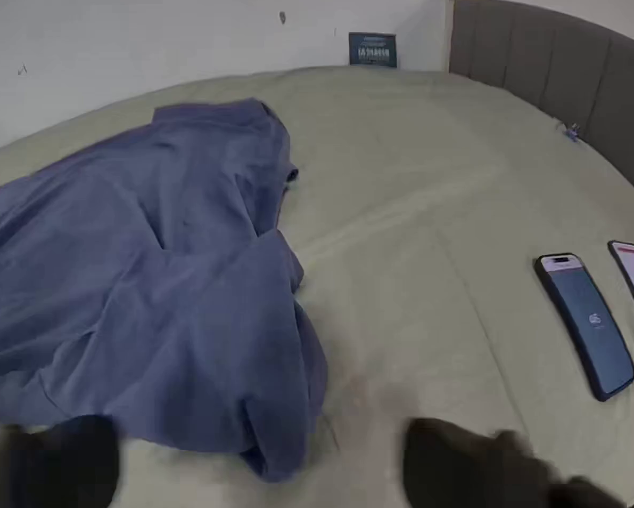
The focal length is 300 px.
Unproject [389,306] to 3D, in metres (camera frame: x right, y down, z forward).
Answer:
(0.054, 0.037, 0.217)

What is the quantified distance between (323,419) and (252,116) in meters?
0.410

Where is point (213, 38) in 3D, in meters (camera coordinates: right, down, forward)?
(-0.306, -0.724, 0.802)

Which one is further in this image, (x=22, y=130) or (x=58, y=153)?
(x=22, y=130)

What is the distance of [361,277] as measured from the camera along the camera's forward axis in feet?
0.773

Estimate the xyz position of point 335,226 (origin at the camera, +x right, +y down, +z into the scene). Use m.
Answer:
(0.017, -0.025, 0.275)

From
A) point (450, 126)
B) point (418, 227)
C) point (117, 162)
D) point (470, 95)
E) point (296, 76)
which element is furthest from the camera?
point (296, 76)

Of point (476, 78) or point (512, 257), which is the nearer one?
point (512, 257)

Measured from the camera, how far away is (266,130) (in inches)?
15.66

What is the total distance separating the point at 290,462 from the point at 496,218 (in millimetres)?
302

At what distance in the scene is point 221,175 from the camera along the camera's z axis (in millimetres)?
306

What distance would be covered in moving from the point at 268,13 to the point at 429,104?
0.655 metres

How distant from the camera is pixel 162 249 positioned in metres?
0.240

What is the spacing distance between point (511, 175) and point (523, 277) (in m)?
0.190

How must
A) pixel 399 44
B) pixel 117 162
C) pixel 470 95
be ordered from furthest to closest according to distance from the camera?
pixel 399 44 → pixel 470 95 → pixel 117 162

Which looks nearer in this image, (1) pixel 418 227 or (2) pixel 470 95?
(1) pixel 418 227

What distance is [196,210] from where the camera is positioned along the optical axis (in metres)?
0.274

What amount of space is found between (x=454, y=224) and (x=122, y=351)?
1.014 ft

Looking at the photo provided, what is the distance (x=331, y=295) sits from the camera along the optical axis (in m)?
0.222

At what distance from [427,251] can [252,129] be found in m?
0.289

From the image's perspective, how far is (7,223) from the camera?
27.7cm

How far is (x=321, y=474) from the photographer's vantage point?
0.136 metres

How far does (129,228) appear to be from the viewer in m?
0.265
